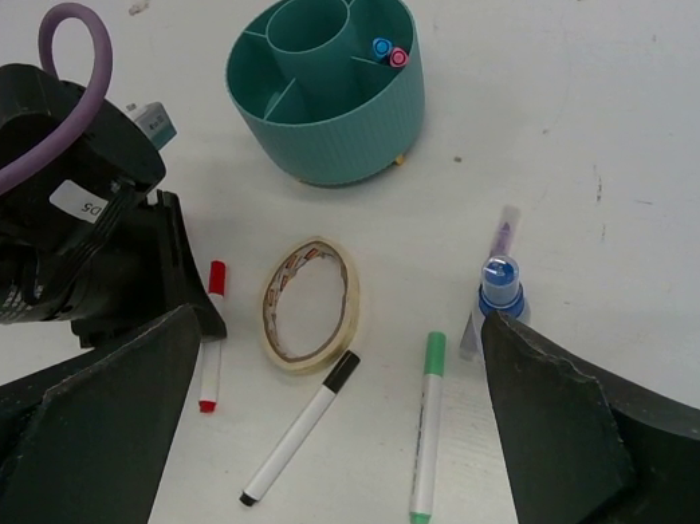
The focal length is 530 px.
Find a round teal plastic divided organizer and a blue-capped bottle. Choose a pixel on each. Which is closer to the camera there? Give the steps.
Round teal plastic divided organizer: pixel (321, 86), depth ≈ 38.7 cm
Blue-capped bottle: pixel (502, 294), depth ≈ 25.1 cm
Comparison: 25.1 < 38.7
Closer to the camera: blue-capped bottle
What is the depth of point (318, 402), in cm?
36.5
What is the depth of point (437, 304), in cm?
38.2
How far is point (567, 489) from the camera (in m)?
0.091
